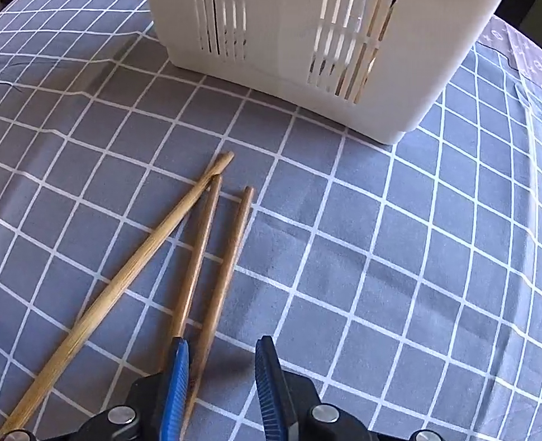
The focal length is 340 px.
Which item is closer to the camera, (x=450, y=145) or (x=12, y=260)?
(x=12, y=260)

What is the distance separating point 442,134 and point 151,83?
6.38 inches

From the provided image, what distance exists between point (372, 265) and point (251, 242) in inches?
2.08

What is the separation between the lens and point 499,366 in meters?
0.13

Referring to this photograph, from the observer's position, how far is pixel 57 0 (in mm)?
208

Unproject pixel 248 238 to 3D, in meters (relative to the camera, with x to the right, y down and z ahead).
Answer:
(-0.009, 0.007, 0.143)

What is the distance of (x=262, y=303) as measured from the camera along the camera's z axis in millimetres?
133

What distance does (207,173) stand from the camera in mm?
149

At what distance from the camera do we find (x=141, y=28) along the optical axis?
7.41 inches

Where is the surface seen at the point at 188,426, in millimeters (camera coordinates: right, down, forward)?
(-30, 79, 113)

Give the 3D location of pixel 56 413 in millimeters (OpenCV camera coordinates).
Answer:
(-89, 80, 108)

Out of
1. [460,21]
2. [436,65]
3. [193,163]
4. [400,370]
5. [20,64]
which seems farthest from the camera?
[20,64]

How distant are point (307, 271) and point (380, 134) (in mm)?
76

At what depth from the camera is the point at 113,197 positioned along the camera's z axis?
14.4cm

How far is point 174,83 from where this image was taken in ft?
0.56

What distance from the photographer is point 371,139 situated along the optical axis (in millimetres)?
166

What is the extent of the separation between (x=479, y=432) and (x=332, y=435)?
11.2cm

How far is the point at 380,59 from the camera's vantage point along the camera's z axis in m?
0.12

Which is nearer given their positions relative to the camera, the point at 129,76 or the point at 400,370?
the point at 400,370

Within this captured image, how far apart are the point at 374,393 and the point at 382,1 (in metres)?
0.14

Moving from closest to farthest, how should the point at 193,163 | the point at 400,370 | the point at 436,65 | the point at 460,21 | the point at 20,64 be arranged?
the point at 460,21 < the point at 436,65 < the point at 400,370 < the point at 193,163 < the point at 20,64

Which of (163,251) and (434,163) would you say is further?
(434,163)

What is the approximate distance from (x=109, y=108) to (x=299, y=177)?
0.10 metres
